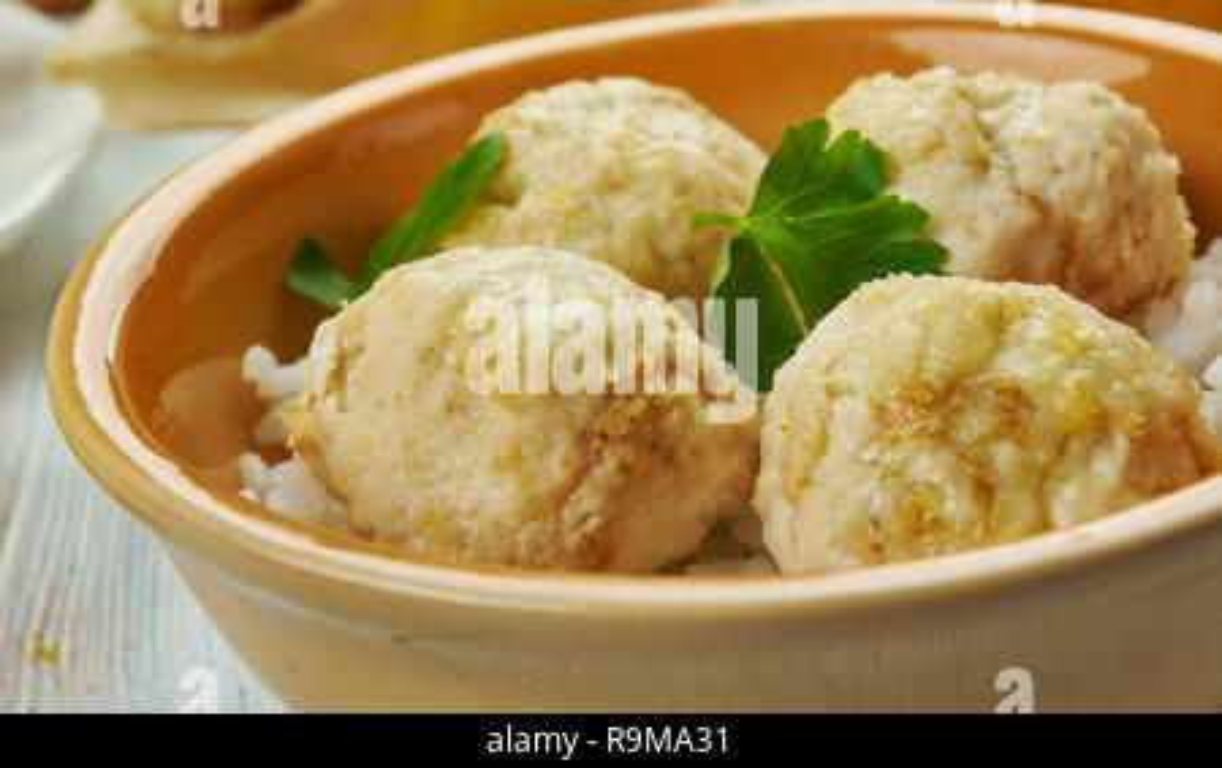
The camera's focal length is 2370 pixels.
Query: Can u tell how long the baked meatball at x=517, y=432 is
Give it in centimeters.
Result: 4.8 centimetres
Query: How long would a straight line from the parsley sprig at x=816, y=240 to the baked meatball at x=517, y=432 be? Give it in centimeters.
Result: 5.1 centimetres
